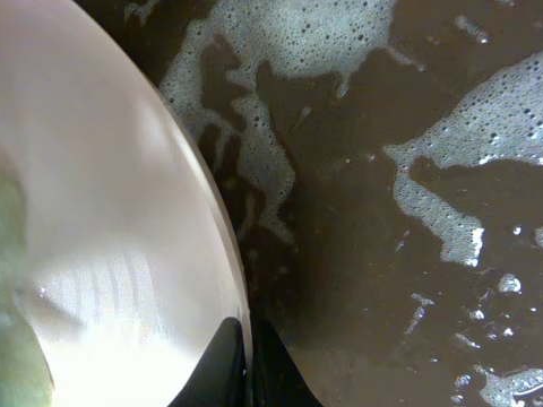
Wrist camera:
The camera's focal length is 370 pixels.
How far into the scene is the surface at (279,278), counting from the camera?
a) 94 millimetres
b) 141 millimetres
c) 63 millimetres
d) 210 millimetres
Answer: a
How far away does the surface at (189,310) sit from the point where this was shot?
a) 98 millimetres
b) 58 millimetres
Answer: a
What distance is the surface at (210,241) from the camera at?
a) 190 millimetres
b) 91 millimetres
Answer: b
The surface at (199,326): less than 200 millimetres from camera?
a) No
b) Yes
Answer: b
